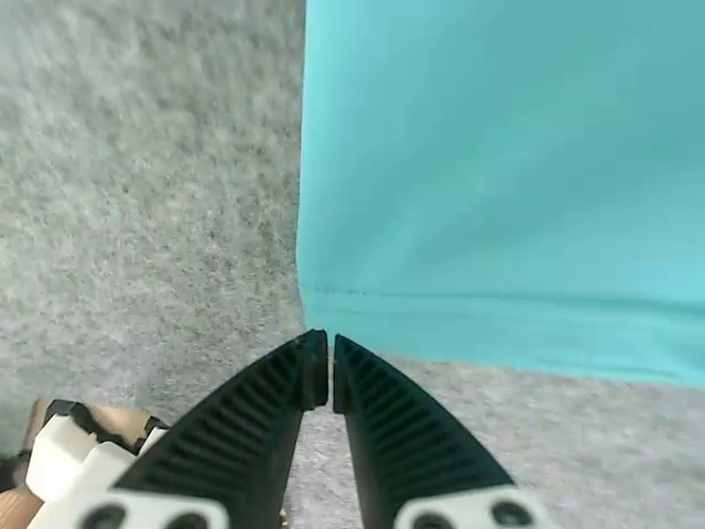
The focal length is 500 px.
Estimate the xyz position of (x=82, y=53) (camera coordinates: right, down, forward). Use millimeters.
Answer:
(-84, -63, 149)

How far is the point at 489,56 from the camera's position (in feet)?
0.42

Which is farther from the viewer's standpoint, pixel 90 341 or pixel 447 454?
pixel 90 341

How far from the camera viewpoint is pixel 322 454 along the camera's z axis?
0.24 m

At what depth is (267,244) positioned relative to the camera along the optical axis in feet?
0.58

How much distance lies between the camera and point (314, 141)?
0.497 ft

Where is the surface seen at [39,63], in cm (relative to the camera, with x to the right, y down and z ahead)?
(-10.0, -6.2, 15.3)

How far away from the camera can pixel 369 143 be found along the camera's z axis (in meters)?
0.15

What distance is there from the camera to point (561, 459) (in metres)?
0.21

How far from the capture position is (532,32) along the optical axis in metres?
0.12

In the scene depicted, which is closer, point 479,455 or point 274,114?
point 479,455

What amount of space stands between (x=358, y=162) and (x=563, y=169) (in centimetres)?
5.9

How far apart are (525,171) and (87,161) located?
14.4 cm

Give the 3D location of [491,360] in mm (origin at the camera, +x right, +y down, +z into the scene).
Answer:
(49, 37, 190)

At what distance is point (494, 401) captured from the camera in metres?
0.20

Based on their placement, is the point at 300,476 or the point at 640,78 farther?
the point at 300,476

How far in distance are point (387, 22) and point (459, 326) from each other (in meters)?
0.10

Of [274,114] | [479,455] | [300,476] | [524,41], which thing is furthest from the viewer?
[300,476]

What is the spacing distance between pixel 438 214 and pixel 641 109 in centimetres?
6.0

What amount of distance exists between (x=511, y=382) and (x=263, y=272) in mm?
105

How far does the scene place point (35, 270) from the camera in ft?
0.67

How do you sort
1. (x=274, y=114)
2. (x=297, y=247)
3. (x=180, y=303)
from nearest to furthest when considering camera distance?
(x=274, y=114) → (x=297, y=247) → (x=180, y=303)

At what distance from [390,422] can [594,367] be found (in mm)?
116
